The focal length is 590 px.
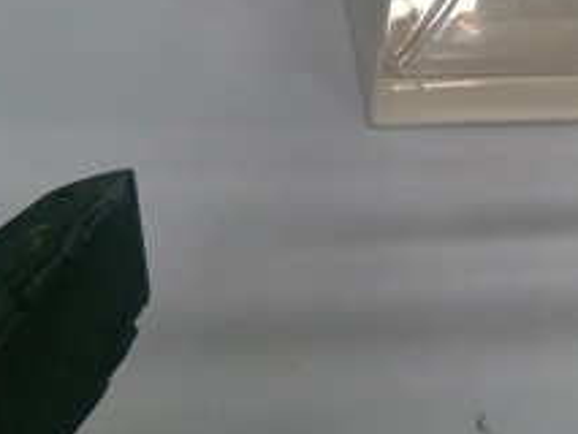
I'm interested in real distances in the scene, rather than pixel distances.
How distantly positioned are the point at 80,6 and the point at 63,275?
17.7 cm

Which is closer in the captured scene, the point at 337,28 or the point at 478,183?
the point at 478,183

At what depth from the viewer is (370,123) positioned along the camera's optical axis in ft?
0.619

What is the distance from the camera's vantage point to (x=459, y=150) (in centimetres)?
18.4

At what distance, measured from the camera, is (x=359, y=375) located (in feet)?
0.473

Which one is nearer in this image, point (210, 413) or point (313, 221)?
point (210, 413)

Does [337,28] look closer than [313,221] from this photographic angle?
No

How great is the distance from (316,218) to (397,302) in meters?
0.034

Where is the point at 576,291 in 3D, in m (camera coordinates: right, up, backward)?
(0.079, -0.021, -0.155)

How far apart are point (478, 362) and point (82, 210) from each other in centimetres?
10.5

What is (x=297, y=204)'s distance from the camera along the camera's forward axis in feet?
0.565

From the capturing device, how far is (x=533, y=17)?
6.27 inches

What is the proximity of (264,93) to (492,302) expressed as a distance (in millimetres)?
99

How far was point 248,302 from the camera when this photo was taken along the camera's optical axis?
15.5cm

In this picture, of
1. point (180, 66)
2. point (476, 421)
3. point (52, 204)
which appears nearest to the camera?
point (52, 204)

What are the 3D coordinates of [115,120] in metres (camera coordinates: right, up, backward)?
(-0.053, 0.030, -0.189)

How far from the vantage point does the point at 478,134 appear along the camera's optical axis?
18.7 centimetres

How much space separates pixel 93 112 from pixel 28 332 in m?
0.136

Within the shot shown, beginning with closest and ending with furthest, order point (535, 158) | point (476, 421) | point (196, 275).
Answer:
1. point (476, 421)
2. point (196, 275)
3. point (535, 158)

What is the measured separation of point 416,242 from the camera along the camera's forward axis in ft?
0.540

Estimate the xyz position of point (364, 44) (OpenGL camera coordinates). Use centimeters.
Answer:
(2.6, 5.8, -19.3)

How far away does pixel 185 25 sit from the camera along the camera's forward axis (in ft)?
0.710

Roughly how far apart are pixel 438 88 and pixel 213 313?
0.104 metres
